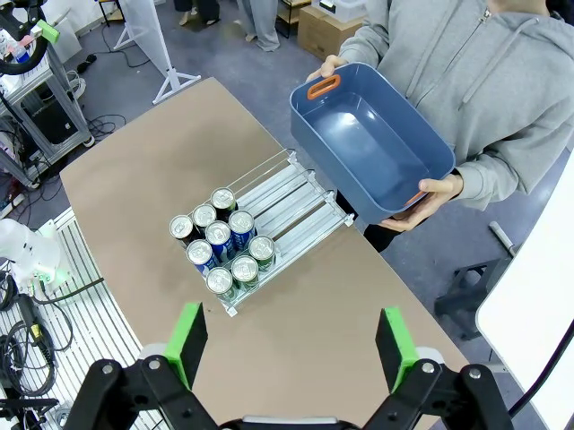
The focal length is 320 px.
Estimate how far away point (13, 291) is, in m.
0.78
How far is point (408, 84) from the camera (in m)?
0.58
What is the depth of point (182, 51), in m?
2.23
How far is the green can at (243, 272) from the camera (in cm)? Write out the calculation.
Physical span ≈ 5.0 cm
Opposite edges: (231, 272), (257, 272)
Span in the image = 257 - 231 = 26 px
Depth = focal length × physical span / span in the image = 320 × 5.0 / 26 = 61.5 cm
